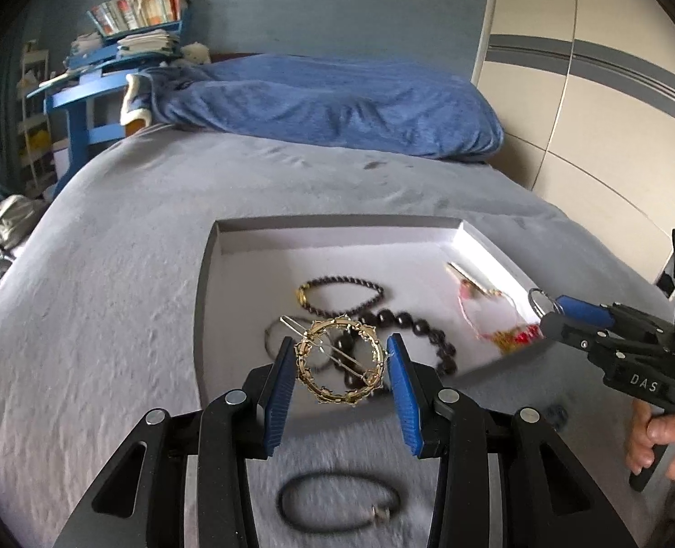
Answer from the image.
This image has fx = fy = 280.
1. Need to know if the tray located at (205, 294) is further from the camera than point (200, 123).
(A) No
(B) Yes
A
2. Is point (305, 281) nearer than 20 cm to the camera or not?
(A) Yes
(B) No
B
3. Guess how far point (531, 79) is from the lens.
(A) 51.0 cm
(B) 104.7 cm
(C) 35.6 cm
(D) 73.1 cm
B
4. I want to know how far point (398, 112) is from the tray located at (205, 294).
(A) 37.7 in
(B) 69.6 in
A
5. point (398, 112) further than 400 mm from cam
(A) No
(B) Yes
B
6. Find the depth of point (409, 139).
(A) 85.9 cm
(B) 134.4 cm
A
